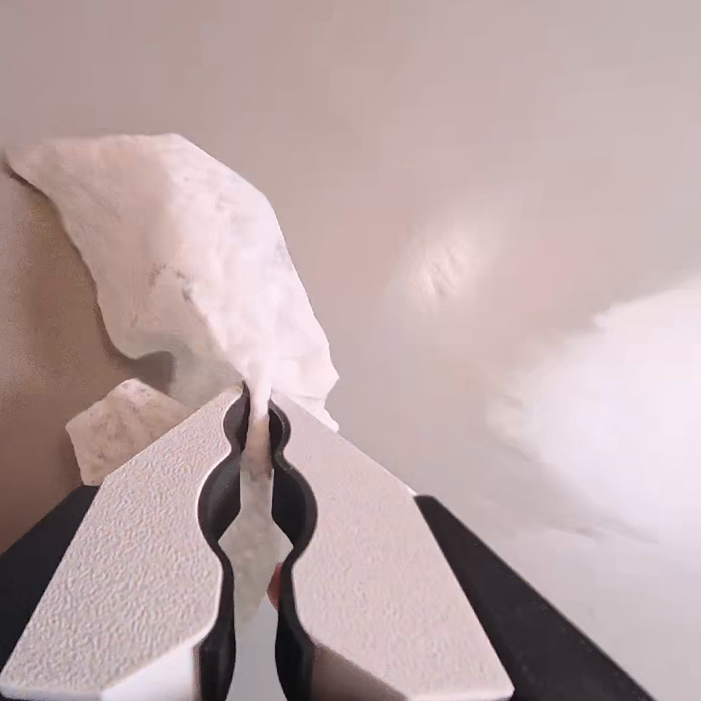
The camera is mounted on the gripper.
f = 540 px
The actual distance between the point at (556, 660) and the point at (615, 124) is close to 19.6cm.
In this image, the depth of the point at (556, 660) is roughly 6.7cm.
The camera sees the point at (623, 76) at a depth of 21.8cm.
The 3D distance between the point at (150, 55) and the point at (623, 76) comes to 15.8cm.
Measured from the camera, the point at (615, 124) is 21.6cm away.
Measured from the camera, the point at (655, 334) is 21.3cm away.
